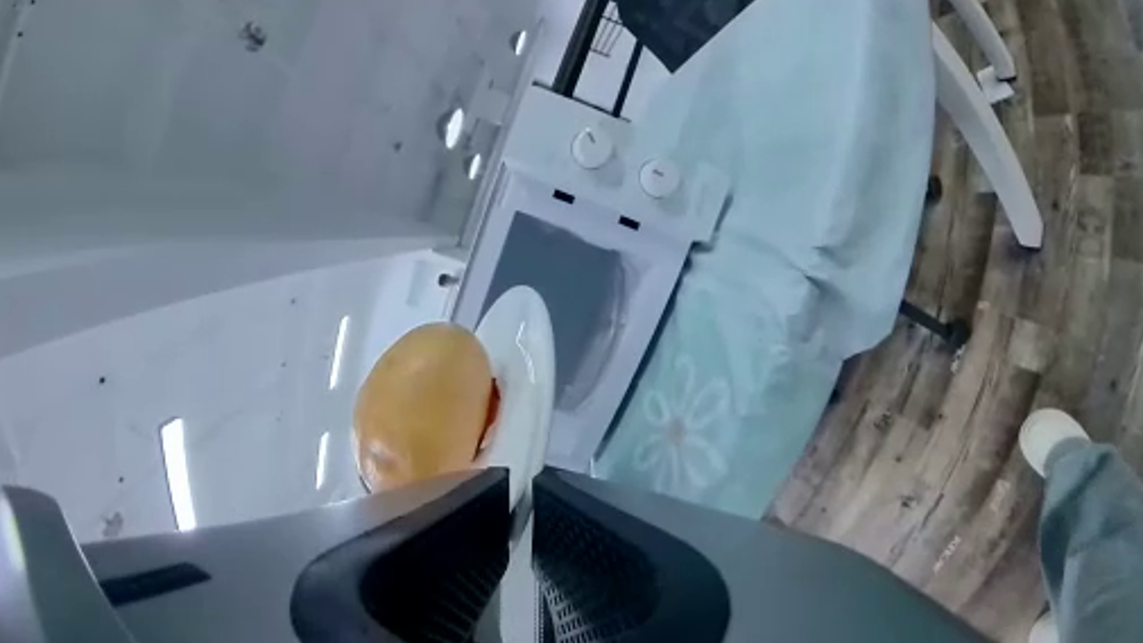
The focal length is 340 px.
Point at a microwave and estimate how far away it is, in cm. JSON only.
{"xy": [596, 216], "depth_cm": 37.4}
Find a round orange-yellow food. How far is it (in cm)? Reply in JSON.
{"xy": [422, 413], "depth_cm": 14.4}
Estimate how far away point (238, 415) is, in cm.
294.7
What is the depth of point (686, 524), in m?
0.07
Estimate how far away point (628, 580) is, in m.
0.06
